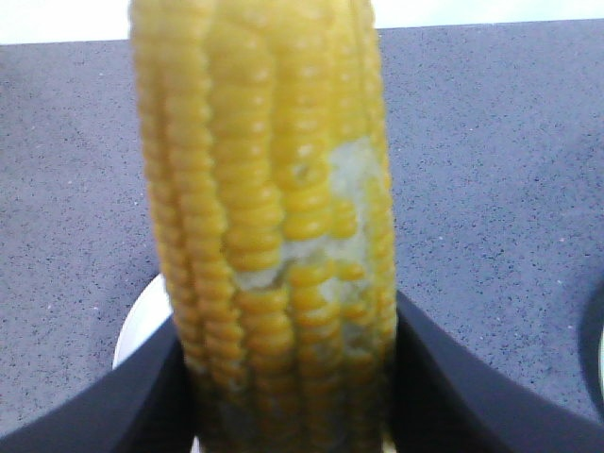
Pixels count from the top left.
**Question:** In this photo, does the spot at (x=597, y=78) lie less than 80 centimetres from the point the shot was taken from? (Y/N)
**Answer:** Y.

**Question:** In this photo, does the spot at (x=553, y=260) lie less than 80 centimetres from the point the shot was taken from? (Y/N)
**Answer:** Y.

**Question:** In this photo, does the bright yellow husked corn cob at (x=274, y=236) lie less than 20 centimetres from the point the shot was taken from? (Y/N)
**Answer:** Y.

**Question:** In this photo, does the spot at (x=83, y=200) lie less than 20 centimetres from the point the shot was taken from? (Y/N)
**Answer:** N.

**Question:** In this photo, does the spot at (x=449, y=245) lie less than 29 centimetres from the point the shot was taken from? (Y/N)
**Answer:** N.

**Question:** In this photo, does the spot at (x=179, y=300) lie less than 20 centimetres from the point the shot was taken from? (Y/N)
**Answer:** Y.

